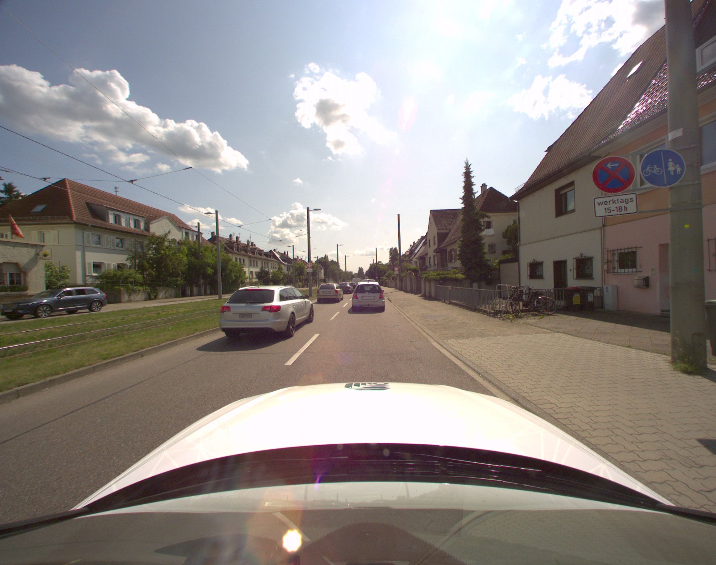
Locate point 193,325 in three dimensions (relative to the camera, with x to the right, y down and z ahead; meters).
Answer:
(-5.85, 1.51, 9.25)

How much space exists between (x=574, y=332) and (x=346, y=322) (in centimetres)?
686

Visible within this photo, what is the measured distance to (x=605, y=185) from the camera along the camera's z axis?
422 cm

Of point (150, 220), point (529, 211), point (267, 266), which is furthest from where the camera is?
point (267, 266)

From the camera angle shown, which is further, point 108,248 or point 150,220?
point 150,220

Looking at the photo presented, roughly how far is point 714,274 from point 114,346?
1535cm

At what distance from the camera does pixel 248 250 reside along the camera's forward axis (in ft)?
226

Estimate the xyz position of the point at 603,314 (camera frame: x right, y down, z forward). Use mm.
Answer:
(8099, 1124, 9001)

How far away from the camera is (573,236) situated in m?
11.9

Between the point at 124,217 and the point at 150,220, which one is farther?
the point at 150,220

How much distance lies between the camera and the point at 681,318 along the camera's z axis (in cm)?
417

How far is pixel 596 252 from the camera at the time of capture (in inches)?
423

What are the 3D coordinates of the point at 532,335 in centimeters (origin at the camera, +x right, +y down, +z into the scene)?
(422, 135, 665)

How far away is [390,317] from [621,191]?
839 cm

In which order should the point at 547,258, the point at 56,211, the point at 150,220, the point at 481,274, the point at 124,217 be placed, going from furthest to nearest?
the point at 150,220 → the point at 124,217 → the point at 56,211 → the point at 481,274 → the point at 547,258

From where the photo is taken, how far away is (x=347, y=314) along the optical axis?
12.5 meters

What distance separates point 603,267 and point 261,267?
6800cm

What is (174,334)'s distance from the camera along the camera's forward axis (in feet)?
23.9

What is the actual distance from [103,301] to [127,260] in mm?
16705

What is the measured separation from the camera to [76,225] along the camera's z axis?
27408mm

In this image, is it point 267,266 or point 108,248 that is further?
point 267,266

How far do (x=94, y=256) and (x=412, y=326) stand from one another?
37.0 meters

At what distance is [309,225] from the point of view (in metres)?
26.3
